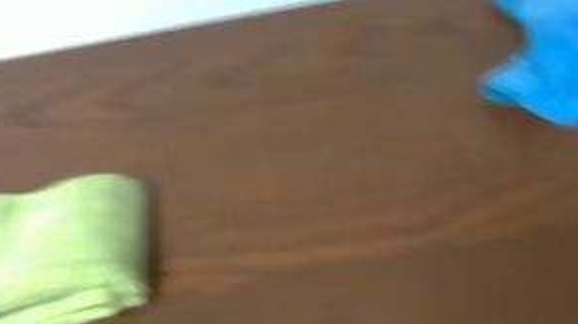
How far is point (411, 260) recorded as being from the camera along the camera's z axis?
0.456 metres

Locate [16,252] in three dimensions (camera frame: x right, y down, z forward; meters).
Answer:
(-0.191, 0.066, 0.493)

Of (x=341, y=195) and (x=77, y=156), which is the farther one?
(x=77, y=156)

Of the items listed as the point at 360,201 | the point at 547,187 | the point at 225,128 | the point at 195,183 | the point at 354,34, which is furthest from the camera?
the point at 354,34

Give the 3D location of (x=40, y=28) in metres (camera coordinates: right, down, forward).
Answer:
(-0.267, -0.144, 0.779)

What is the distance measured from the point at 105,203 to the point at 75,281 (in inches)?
2.97

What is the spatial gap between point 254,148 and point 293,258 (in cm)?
13.1

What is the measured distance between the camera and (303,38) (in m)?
0.678

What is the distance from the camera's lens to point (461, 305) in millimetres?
420

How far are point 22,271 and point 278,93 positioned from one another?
271mm

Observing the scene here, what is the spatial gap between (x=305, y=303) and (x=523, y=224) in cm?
17.1

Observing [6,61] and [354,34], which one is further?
[6,61]

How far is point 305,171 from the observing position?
21.47 inches

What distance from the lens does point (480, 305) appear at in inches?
16.36

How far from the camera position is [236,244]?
50.8cm

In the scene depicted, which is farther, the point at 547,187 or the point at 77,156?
the point at 77,156

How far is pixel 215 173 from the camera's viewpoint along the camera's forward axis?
0.569 m

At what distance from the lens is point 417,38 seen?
63.7 centimetres

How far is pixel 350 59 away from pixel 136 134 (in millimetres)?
213

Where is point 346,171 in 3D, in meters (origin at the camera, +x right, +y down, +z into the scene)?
(0.050, 0.008, 0.534)

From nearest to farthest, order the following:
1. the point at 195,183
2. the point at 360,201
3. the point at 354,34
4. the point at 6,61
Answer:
the point at 360,201 < the point at 195,183 < the point at 354,34 < the point at 6,61

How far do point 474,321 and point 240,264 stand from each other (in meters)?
0.182

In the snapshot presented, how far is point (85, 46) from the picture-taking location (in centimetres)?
75.7
